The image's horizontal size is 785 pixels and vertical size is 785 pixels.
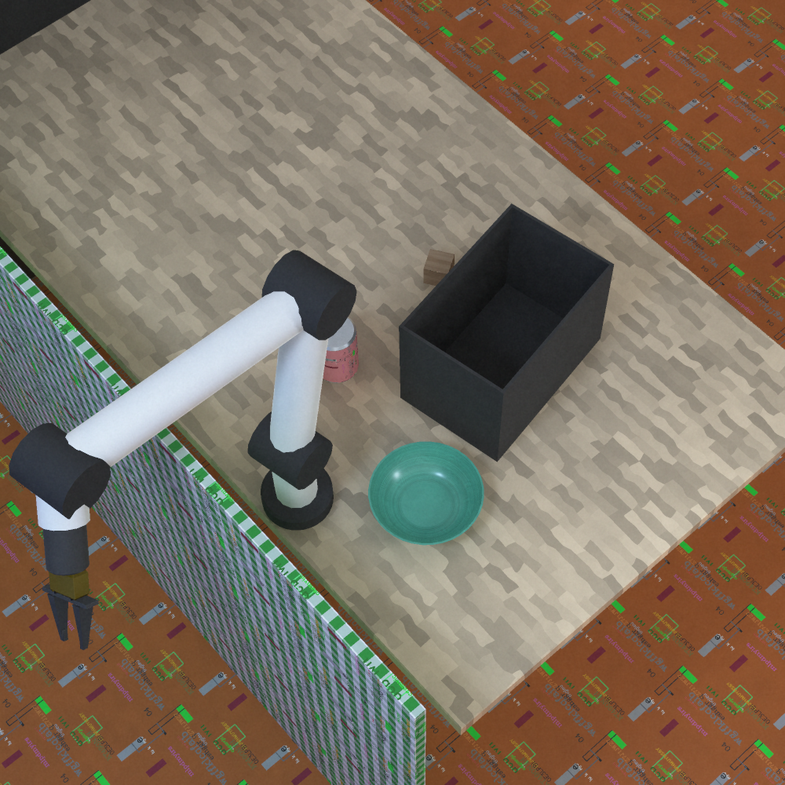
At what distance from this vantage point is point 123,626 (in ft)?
10.074

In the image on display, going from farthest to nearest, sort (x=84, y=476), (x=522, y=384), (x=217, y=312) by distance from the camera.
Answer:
(x=217, y=312)
(x=522, y=384)
(x=84, y=476)

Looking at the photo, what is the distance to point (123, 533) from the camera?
10.071ft

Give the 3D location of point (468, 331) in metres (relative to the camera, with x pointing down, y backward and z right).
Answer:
(-0.104, -2.624, 0.130)

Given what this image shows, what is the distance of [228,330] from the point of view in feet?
6.636

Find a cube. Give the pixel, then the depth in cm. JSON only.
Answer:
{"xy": [437, 266], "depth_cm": 264.4}

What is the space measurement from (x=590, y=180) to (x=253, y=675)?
1.480 metres

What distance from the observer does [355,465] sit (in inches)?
98.38

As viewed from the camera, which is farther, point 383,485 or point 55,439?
point 383,485

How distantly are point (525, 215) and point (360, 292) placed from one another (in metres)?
0.351

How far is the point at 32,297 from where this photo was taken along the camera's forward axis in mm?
2355

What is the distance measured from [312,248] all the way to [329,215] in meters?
0.078

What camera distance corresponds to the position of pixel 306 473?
2.298 metres

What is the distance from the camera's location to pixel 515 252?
101.62 inches

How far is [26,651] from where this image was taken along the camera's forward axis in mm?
3048

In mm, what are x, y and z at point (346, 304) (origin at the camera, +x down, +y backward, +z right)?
(-120, -2073, -62)

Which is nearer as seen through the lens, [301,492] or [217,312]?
[301,492]

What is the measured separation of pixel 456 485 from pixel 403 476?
8.8 cm
